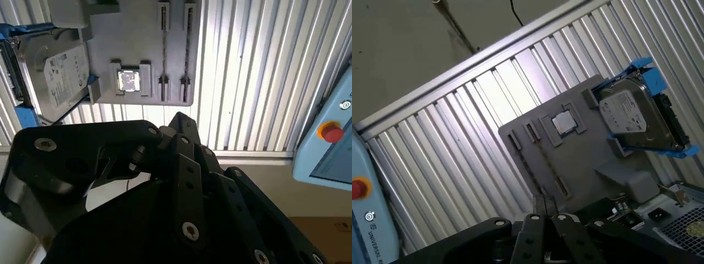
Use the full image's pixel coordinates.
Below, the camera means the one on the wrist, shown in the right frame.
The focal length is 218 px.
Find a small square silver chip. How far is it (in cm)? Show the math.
Pixel: (564, 123)
Edges: (559, 113), (569, 132)
Size in pixels = √((569 - 559)² + (132 - 113)²) = 21 px
Real size ≈ 3.5 cm
Depth = focal length · real size / size in pixels = 218 · 3.5 / 21 = 36.3 cm
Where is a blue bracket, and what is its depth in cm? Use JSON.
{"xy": [654, 81], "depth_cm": 22.7}
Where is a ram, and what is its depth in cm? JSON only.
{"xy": [527, 168], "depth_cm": 37.6}
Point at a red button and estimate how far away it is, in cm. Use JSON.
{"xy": [358, 188], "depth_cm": 33.2}
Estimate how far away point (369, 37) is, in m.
1.118
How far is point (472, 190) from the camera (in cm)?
38.6
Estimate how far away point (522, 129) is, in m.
0.373
